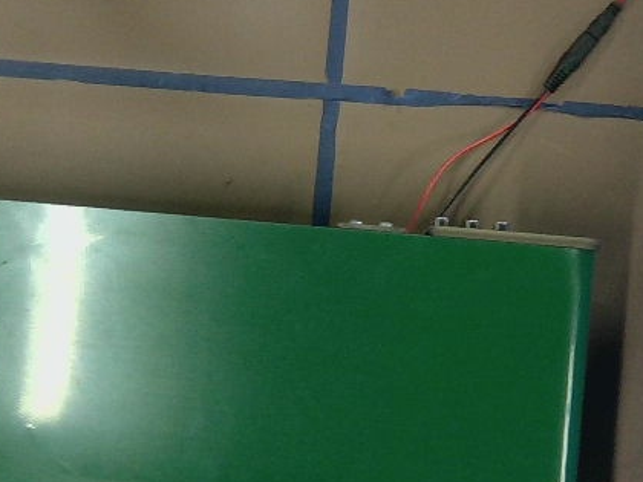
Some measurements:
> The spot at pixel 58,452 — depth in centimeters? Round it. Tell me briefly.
35 centimetres.
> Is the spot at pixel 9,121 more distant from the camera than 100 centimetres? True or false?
False
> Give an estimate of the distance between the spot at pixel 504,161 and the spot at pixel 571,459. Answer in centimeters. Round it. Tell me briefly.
About 17 centimetres apart.
